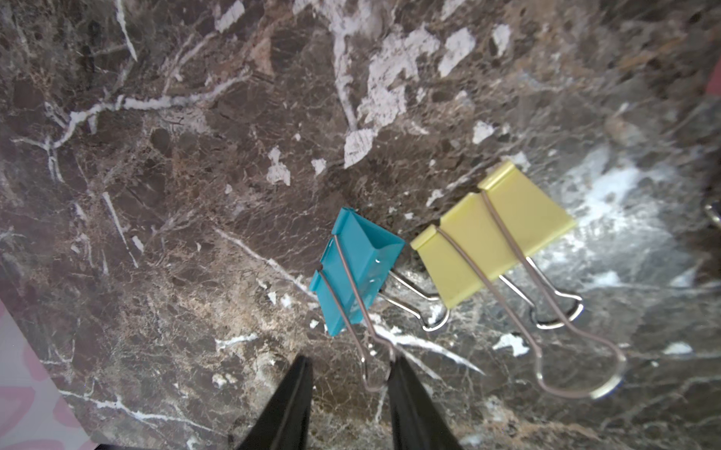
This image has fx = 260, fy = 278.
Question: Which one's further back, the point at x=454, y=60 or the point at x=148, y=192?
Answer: The point at x=148, y=192.

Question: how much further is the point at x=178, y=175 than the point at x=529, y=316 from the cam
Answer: 1.3 inches.

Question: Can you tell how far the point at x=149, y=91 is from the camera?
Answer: 5.6 inches.

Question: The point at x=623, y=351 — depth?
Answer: 4.5 inches.

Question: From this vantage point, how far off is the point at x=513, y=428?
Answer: 5.5 inches.

